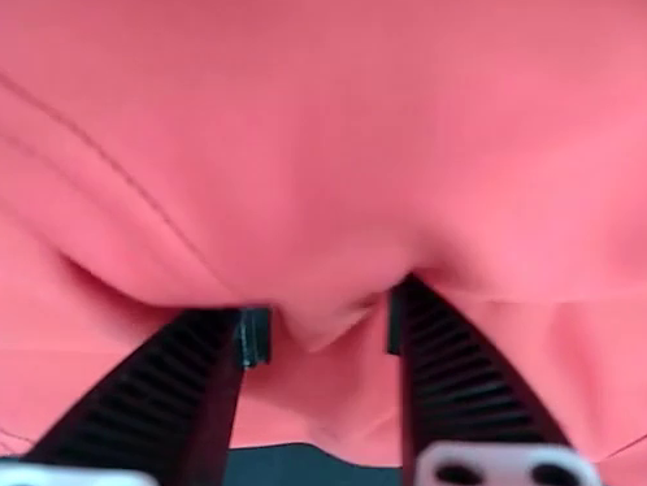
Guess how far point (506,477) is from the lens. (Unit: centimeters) 7.8 cm
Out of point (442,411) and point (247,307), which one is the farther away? point (247,307)
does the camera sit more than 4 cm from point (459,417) yes
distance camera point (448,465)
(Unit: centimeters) 8.1 cm
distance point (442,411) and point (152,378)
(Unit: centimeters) 4.6 cm
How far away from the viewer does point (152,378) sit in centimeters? 9.8 cm
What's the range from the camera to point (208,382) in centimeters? 10.0 cm
